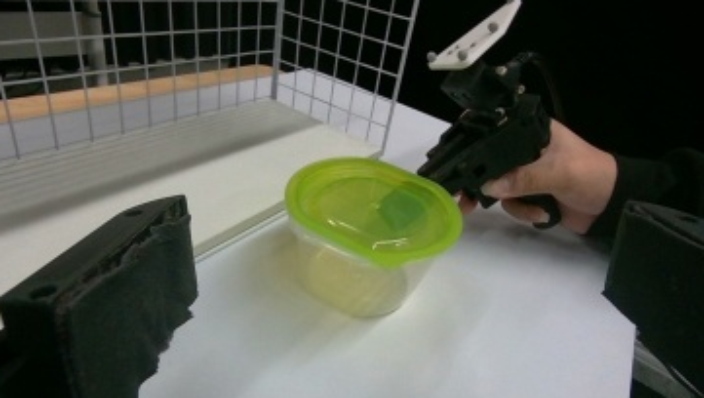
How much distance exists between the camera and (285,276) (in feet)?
0.898

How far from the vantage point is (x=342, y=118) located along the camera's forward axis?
1.668ft

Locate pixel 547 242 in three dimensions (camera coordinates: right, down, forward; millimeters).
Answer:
(170, 38, 364)

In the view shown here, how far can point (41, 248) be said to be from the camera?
0.776ft

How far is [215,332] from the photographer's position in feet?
0.746

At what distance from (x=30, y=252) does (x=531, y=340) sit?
29.6 centimetres

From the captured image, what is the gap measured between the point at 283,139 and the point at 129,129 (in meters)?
0.139

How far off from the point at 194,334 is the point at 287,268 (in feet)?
0.243

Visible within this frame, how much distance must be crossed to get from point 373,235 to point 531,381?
0.126 m

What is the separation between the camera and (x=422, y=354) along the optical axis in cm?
24.0

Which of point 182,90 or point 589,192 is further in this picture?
point 182,90

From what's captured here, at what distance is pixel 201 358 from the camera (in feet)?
0.700

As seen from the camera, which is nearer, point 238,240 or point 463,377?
point 463,377

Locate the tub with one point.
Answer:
(373,219)

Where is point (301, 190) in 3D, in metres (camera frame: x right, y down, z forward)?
(-0.030, -0.005, 0.253)

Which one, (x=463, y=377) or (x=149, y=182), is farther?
(x=149, y=182)

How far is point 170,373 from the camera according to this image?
0.203 metres

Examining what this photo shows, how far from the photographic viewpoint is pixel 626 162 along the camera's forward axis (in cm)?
31.2
